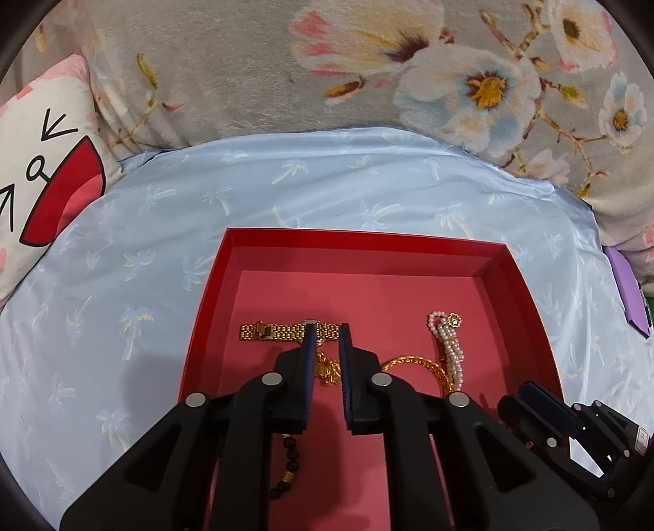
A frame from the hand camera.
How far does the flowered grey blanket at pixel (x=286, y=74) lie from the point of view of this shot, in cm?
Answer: 25.3
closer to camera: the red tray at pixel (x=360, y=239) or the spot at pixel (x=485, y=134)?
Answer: red tray at pixel (x=360, y=239)
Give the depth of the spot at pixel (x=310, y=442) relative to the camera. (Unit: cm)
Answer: 13.0
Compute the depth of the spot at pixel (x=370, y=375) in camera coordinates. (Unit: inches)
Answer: 3.2
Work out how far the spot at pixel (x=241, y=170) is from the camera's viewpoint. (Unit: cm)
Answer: 28.6
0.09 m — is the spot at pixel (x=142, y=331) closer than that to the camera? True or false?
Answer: false
